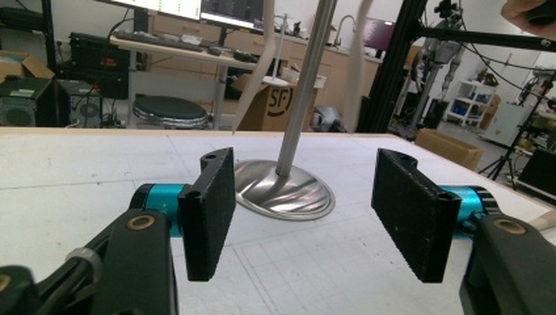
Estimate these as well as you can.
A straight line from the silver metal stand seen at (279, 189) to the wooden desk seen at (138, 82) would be 1725 mm long.
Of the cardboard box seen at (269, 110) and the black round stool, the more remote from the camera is the cardboard box.
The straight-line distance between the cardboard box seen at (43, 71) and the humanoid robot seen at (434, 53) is 3699 mm.
